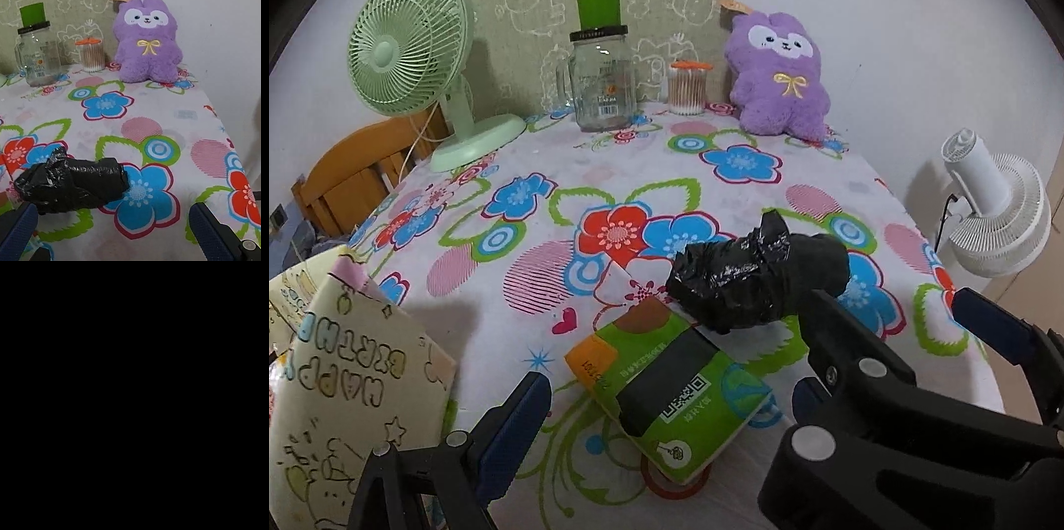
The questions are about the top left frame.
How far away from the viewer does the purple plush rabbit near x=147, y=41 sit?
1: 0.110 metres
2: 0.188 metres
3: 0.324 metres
3: 0.324 metres

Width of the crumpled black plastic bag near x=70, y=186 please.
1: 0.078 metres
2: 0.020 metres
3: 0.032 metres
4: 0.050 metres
4: 0.050 metres

